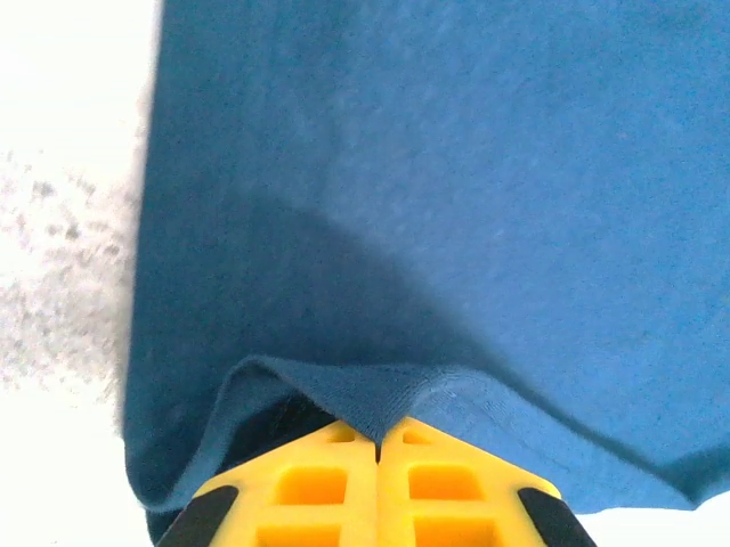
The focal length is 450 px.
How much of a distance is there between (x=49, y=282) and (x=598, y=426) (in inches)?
8.52

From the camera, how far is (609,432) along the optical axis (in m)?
0.209

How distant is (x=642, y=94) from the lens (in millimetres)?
188

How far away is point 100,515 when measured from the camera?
0.108m

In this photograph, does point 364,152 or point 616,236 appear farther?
point 616,236

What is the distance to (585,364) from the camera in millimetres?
196

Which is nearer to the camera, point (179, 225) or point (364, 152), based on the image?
point (179, 225)

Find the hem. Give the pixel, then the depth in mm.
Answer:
(376,399), 94 mm

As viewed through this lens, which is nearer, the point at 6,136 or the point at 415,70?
the point at 6,136

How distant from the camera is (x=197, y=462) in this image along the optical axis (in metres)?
0.113

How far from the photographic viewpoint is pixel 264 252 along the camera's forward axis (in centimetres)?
12.4

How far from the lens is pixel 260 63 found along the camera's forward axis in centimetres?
11.6

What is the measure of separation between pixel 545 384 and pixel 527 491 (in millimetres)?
133

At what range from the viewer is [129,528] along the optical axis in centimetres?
11.2

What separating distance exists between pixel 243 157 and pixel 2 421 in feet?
0.264

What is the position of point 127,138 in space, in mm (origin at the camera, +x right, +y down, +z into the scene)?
(-54, -30, 99)

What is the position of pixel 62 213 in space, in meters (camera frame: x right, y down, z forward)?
(-0.066, -0.013, 0.095)

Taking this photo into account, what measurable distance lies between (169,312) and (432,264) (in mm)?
83
